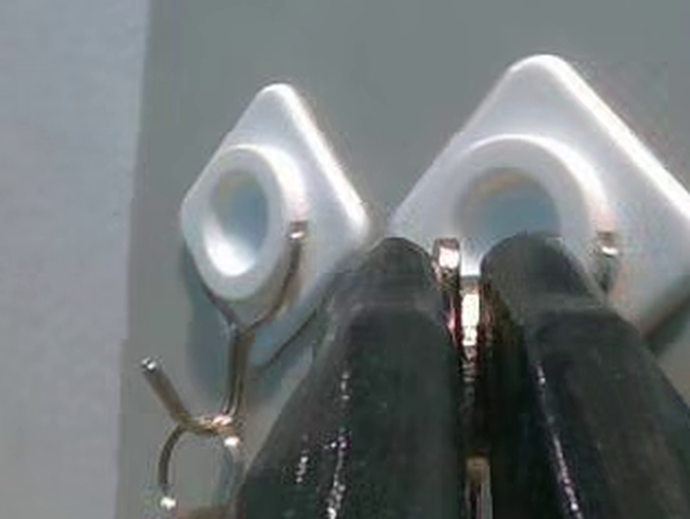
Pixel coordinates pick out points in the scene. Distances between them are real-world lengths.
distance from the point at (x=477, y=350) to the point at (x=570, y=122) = 4 centimeters
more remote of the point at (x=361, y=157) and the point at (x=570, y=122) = the point at (x=361, y=157)
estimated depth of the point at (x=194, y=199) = 17 centimeters
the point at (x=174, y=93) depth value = 20 centimeters
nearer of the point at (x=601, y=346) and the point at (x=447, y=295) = the point at (x=601, y=346)
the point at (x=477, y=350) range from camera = 10 centimeters
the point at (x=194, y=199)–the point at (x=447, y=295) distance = 9 centimeters
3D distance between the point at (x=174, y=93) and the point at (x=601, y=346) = 14 centimeters
